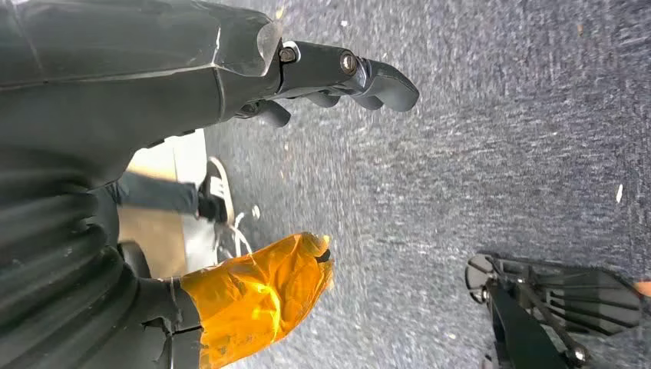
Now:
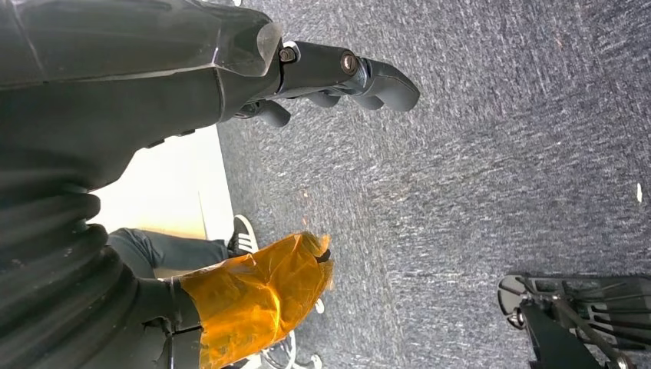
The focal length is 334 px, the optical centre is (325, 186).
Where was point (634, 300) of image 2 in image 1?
[590, 290]
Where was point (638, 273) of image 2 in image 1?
[599, 266]
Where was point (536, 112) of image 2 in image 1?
[539, 98]
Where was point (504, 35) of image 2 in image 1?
[524, 10]
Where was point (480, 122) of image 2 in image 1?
[480, 100]
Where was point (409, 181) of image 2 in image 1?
[397, 148]
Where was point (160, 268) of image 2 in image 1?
[125, 205]
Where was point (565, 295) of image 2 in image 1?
[529, 279]
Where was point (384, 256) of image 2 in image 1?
[360, 219]
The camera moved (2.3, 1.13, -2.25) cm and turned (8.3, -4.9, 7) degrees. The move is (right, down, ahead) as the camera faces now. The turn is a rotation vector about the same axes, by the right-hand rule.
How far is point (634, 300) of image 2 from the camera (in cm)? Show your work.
Same point in image 1: (590, 290)
Lens distortion: small
Without the rotation = (590, 290) rotated by (-8.3, 4.9, -7) degrees = (672, 316)
Shift in x = 672 - 634 = 38 px
Pixels from centre = 672 - 325 = 347 px
Depth = (focal length * move right - pixels from centre * move ahead) / shift = (334 * 2.3 - 347 * (-2.25)) / 38 = (768.2 - (-780.75)) / 38 = 1548.95 / 38 = 40.8 cm
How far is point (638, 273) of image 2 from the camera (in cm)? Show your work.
Same point in image 1: (599, 266)
Lens distortion: small
Without the rotation = (599, 266) rotated by (-8.3, 4.9, -7) degrees = (676, 287)
Shift in x = 676 - 638 = 38 px
Pixels from centre = 676 - 325 = 351 px
Depth = (focal length * move right - pixels from centre * move ahead) / shift = (334 * 2.3 - 351 * (-2.25)) / 38 = (768.2 - (-789.75)) / 38 = 1557.95 / 38 = 41.0 cm
